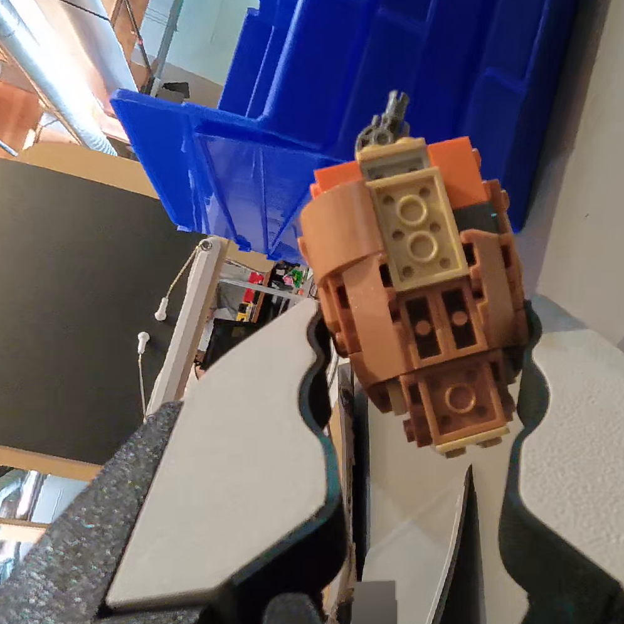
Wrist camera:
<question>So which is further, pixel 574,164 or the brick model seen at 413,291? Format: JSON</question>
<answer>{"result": "pixel 574,164"}</answer>
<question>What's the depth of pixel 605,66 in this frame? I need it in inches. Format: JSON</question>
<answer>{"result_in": 8.1}</answer>
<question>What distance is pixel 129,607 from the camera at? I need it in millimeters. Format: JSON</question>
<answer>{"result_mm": 65}</answer>
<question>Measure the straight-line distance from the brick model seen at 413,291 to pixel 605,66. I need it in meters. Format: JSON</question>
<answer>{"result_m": 0.183}</answer>
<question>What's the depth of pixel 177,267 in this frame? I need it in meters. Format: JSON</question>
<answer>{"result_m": 0.599}</answer>
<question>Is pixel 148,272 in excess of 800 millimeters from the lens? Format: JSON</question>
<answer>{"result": false}</answer>
